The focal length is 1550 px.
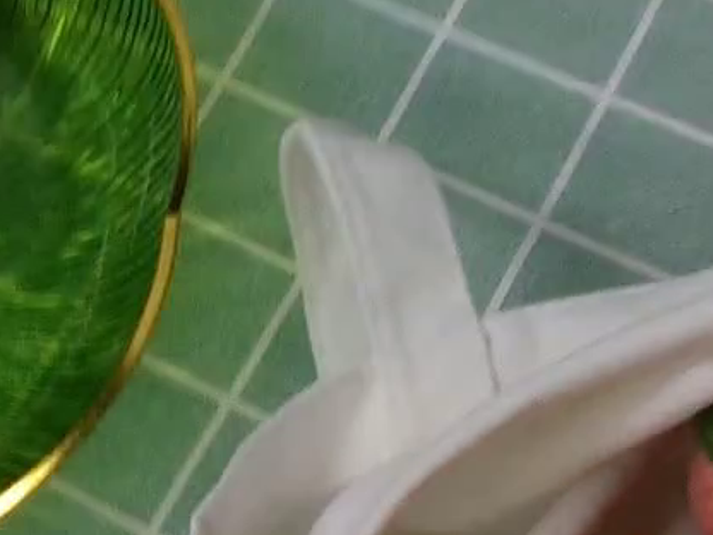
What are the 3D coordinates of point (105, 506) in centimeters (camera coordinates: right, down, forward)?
(-6.4, 6.1, 39.3)

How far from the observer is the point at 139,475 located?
39.5cm

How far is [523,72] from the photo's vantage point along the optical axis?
1.371 ft

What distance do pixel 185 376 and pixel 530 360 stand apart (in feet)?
0.315

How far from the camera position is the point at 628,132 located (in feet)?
1.344

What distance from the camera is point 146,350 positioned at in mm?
405

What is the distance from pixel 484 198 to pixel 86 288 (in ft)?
0.348

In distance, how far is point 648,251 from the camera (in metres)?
0.399

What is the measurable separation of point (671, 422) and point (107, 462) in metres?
0.147

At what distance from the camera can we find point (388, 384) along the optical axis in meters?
0.364

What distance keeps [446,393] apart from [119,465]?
0.092 m

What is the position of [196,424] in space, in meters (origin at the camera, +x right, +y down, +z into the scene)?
(-0.041, 0.040, 0.398)

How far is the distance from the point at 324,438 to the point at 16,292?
88 millimetres

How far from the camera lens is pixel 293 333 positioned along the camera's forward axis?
403mm

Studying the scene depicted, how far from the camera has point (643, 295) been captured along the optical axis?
349 mm

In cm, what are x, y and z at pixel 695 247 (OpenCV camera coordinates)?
(8.6, -0.5, 39.9)

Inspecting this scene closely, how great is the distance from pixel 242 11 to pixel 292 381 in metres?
0.108

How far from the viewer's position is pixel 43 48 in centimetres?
40.4
